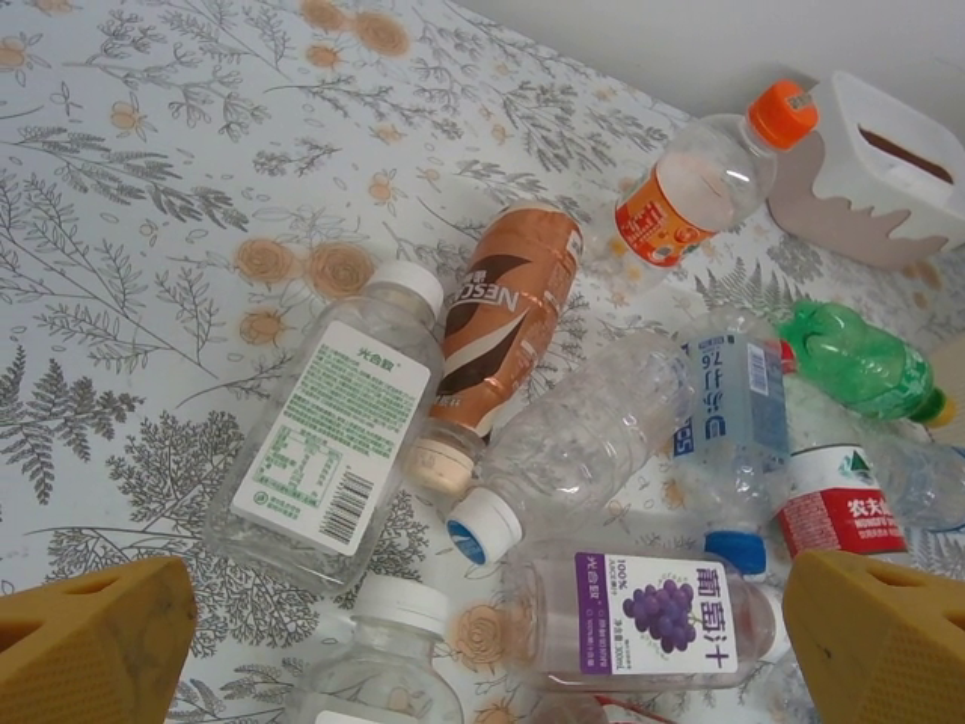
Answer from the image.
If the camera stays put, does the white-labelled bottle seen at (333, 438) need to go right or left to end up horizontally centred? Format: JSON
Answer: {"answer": "right"}
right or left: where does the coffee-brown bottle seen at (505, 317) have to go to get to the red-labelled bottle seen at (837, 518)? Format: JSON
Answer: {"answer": "right"}
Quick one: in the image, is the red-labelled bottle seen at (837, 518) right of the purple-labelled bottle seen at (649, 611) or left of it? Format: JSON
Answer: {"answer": "right"}
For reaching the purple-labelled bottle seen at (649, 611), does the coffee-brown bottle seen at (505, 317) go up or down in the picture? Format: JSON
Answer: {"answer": "down"}
